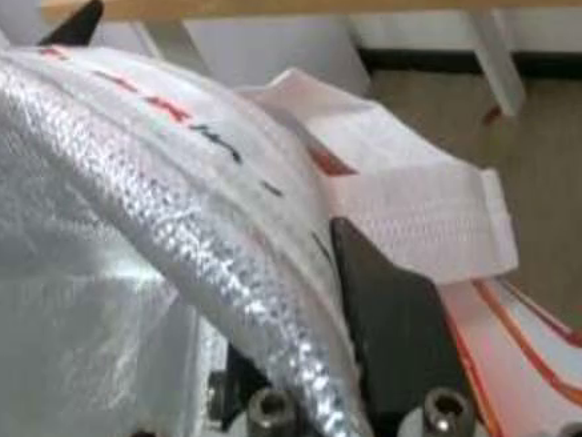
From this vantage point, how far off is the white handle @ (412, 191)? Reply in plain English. 17.3 centimetres from the camera.
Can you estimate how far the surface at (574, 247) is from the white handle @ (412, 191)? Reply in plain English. It comes to 97.1 centimetres.
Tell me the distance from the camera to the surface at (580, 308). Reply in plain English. I'd estimate 99.0 centimetres.
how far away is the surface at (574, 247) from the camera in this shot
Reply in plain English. The surface at (574, 247) sits about 104.7 centimetres away.
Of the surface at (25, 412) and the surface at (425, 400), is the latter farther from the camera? No.
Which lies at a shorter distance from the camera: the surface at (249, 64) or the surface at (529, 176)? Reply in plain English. The closer one is the surface at (529, 176).
